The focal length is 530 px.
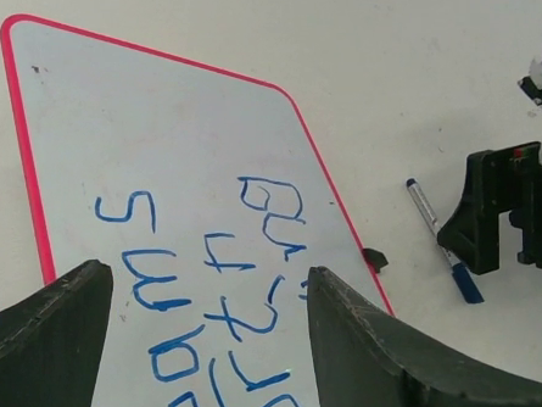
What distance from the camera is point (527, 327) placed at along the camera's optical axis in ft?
1.716

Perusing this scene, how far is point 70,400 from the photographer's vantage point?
11.3 cm

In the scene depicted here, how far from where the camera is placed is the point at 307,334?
0.379m

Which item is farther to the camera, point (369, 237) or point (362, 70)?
point (362, 70)

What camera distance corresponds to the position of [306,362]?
1.192ft

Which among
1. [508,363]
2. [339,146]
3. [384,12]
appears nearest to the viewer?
[508,363]

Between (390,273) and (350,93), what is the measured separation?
0.732 ft

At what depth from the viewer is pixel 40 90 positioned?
1.110 ft

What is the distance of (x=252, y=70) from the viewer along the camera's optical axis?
0.609 m

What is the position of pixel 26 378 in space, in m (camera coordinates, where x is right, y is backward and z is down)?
(-0.043, -0.087, 0.030)

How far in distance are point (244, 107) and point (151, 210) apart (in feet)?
0.592

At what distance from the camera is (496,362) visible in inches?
19.59

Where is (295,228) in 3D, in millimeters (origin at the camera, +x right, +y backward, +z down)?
(19, -441, 21)

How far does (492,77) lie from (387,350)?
67.4cm

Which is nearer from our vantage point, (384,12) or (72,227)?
(72,227)

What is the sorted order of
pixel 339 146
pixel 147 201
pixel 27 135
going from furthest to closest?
pixel 339 146 > pixel 147 201 > pixel 27 135

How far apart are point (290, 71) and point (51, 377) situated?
0.557 m

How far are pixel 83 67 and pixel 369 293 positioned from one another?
0.295 meters

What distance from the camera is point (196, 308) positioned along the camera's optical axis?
326 millimetres

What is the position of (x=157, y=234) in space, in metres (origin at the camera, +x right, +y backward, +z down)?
(-0.074, -0.337, 0.020)

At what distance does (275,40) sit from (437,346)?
0.587 m

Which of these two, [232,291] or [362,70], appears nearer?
[232,291]

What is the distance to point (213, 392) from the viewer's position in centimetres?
30.0
